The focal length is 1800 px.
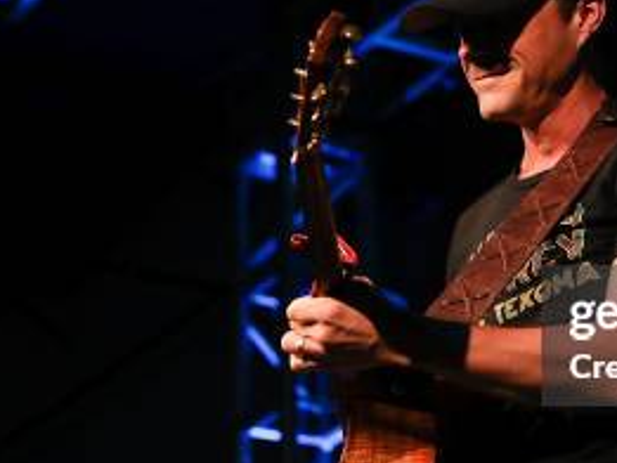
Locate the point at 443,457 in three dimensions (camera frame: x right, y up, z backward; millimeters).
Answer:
(202, -337, -2692)

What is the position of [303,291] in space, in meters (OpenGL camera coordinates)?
(-0.02, -0.26, -7.86)

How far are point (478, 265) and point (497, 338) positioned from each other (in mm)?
388

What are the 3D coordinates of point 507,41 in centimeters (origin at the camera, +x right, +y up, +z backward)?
(32, 30, -284)

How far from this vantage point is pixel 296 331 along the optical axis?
2.49 meters

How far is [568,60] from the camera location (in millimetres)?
2858

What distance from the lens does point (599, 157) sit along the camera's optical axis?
2717 millimetres

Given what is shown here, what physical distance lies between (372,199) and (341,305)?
17.3ft

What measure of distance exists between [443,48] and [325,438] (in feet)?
5.51

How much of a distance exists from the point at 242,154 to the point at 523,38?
5.42 meters

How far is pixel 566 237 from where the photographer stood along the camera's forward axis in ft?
8.83

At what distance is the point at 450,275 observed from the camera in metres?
3.09

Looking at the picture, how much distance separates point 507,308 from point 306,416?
4.93 meters

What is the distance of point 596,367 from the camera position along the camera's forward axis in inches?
97.1

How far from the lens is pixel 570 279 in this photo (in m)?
2.64

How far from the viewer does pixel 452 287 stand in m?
2.89

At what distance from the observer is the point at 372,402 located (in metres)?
2.79
